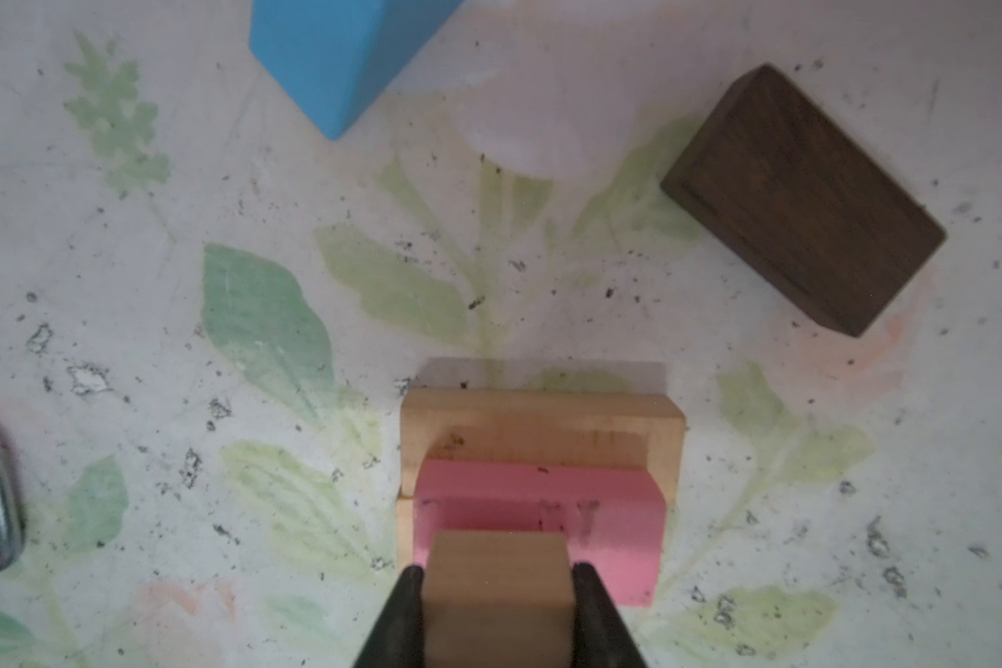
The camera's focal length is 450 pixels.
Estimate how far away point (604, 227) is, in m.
0.12
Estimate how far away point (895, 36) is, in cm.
10.7
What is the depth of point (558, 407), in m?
0.12
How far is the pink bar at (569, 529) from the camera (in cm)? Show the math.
Physical size ≈ 6.0 cm
Edges: (413, 510), (662, 541)
Size in pixels = √((662 - 413)² + (541 - 510)²) = 251 px
Depth = focal length · physical size / size in pixels = 450 · 6.0 / 251 = 10.8 cm
